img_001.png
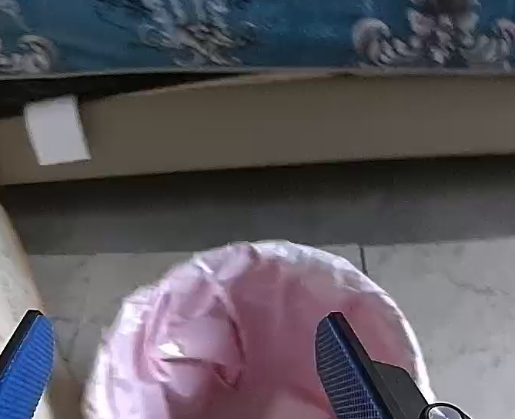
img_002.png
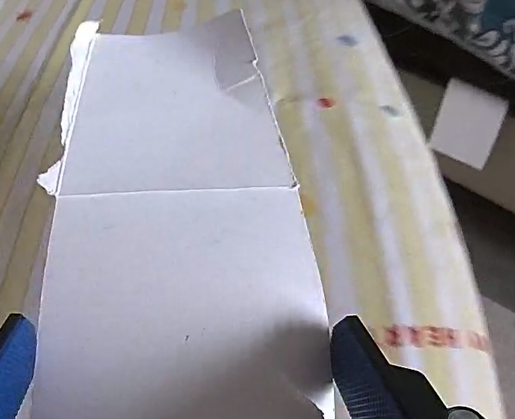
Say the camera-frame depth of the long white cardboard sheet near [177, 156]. 0.156 m
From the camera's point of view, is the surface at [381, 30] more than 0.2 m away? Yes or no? Yes
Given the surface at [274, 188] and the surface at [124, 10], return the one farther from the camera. The surface at [124, 10]
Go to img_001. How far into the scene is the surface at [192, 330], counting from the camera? 0.434 m
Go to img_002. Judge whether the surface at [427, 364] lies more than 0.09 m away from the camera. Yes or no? Yes
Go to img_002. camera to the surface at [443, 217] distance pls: 0.245 m
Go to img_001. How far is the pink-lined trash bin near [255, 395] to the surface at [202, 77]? 0.388 m
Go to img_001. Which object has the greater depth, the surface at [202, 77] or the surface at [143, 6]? The surface at [202, 77]
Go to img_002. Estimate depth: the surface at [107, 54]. 0.188 m
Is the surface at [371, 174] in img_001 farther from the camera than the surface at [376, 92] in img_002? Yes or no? Yes
